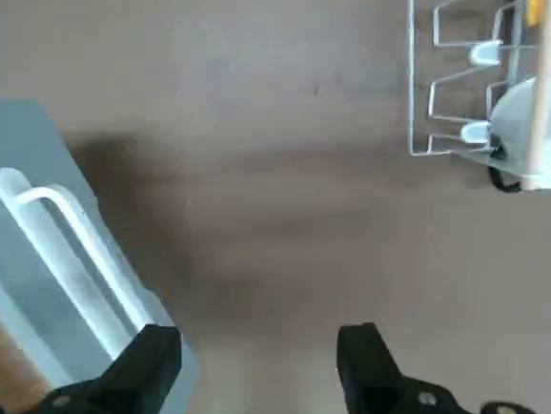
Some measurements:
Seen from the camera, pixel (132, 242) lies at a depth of 0.550 meters.
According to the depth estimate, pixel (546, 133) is 0.344 meters from the camera.
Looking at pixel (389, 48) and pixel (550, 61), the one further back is pixel (389, 48).
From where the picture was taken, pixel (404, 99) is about 0.481 meters away.
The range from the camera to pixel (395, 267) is 0.551 meters.
